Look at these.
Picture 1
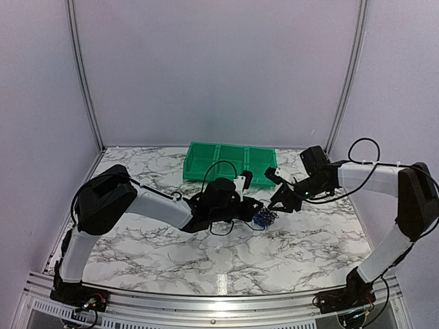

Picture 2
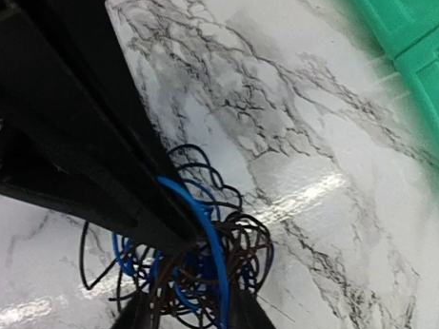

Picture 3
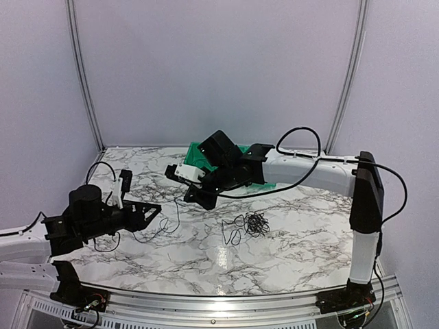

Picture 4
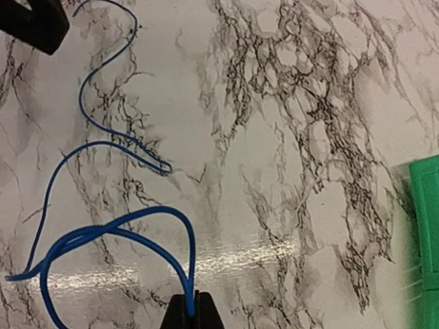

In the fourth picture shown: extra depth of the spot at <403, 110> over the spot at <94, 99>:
6.5 cm.
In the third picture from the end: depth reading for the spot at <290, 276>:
18.4 cm.
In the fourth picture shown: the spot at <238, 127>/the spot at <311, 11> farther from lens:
The spot at <311, 11>.
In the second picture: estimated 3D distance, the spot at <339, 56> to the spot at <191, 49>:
10.7 cm.
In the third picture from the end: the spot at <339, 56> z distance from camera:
21.9 cm.
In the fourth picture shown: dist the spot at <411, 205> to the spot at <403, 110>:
10.5 cm.
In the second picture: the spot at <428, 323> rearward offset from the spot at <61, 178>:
7.5 cm.
